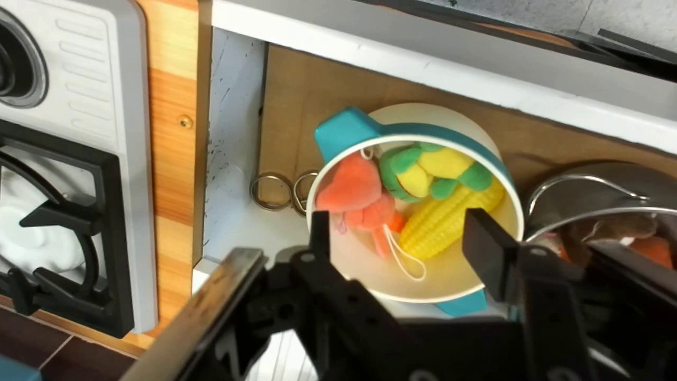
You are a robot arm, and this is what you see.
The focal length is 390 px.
**Question:** What's the distance from my viewpoint to the spot at pixel (x=530, y=20)?
1. 63.7 centimeters
2. 31.9 centimeters
3. 127.3 centimeters
4. 15.9 centimeters
**Answer:** 1

**Question:** Measure the straight-line distance from the spot at pixel (x=176, y=346) to the spot at pixel (x=440, y=299).
1. 20.2 centimeters
2. 30.3 centimeters
3. 45.5 centimeters
4. 13.4 centimeters
**Answer:** 1

**Question:** Camera distance of the spot at pixel (x=520, y=239)?
1. 21.6 centimeters
2. 5.3 centimeters
3. 2.6 centimeters
4. 10.7 centimeters
**Answer:** 1

**Question:** Where along the depth axis is the spot at pixel (x=440, y=299), counting from the camera?
1. 36.3 centimeters
2. 25.3 centimeters
**Answer:** 2

**Question:** Can you tell how far the spot at pixel (x=176, y=346) is from the camera?
1. 16.3 centimeters
2. 8.3 centimeters
**Answer:** 2

**Question:** Quick one: the spot at pixel (x=636, y=17) or the spot at pixel (x=233, y=204), which is farther out from the camera?
1. the spot at pixel (x=636, y=17)
2. the spot at pixel (x=233, y=204)
**Answer:** 1

